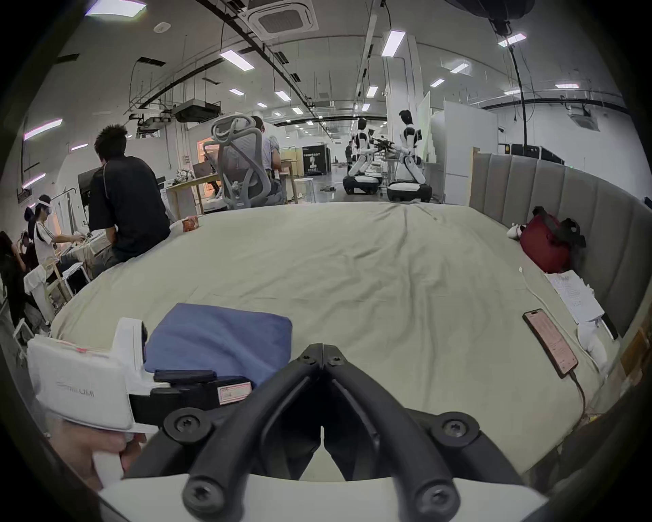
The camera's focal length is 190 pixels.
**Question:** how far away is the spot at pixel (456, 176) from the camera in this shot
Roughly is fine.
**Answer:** 224 centimetres

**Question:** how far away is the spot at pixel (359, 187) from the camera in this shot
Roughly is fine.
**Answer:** 322 centimetres

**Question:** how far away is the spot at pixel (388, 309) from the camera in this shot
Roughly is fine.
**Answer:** 31 centimetres

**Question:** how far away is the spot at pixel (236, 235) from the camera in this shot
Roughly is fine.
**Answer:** 68 centimetres

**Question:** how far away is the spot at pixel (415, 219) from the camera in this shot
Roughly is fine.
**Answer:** 70 centimetres

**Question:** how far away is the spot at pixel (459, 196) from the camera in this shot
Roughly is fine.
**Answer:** 236 centimetres

